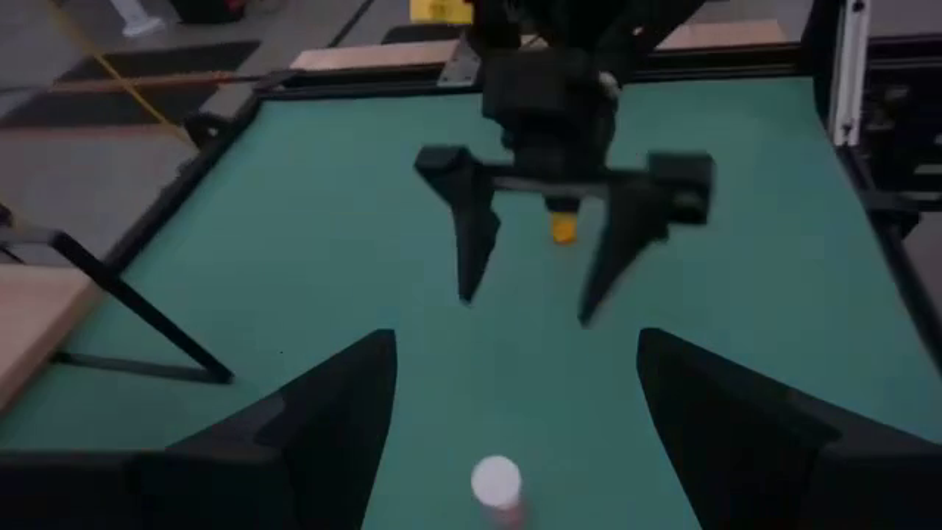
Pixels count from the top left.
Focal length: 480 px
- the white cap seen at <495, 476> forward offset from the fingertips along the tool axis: 4.3 in.
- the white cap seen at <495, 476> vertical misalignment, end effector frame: Down by 5.5 in.
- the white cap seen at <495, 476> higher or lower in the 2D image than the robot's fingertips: Lower.
